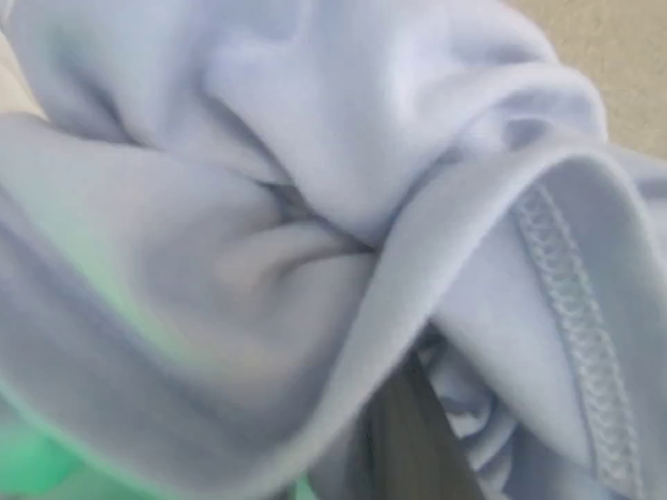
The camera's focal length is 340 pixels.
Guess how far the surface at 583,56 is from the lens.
about 17.0 centimetres
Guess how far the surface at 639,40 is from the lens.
about 17.9 centimetres
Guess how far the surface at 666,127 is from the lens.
about 16.4 centimetres
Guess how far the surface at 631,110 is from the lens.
about 16.6 centimetres
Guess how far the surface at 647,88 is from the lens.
about 17.1 centimetres
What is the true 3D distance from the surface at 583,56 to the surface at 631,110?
about 3.6 centimetres
